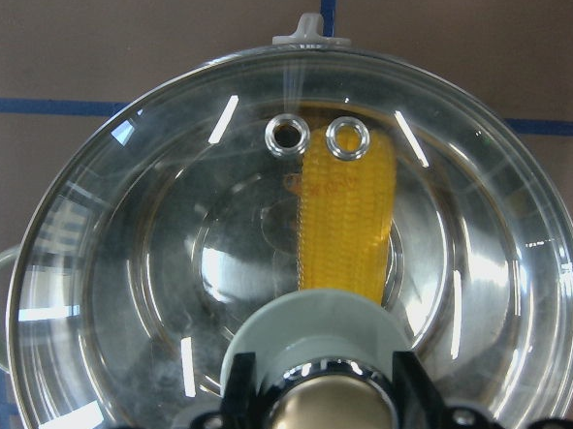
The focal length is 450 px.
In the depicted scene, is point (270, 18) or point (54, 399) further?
point (270, 18)

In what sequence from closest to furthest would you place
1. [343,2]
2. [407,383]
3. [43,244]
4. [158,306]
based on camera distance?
[407,383] → [43,244] → [158,306] → [343,2]

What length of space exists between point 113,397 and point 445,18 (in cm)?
29.9

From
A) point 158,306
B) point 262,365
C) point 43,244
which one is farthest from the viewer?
point 158,306

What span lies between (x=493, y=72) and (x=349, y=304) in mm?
220

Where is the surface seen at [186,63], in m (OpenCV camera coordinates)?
(-0.067, -0.102, 0.301)

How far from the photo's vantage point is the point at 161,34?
11.69 inches

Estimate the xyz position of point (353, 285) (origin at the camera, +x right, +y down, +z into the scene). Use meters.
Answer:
(0.036, 0.038, 0.239)

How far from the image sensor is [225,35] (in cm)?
29.7

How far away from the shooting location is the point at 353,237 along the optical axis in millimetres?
232

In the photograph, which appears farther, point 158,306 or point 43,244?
point 158,306

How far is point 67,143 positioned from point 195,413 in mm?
255

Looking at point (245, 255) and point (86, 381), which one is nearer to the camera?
point (86, 381)

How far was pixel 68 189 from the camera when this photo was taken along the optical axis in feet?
0.59

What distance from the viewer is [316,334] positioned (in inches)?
6.41

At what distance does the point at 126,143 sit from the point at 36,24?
178 millimetres

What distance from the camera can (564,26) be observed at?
0.29 metres

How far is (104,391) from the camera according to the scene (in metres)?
0.22

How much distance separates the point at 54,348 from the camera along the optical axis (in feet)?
0.65

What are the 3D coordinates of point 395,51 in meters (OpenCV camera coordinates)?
(0.073, -0.110, 0.298)

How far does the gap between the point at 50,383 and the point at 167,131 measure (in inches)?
4.76

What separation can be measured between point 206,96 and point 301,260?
0.10 m

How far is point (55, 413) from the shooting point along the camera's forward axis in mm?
197
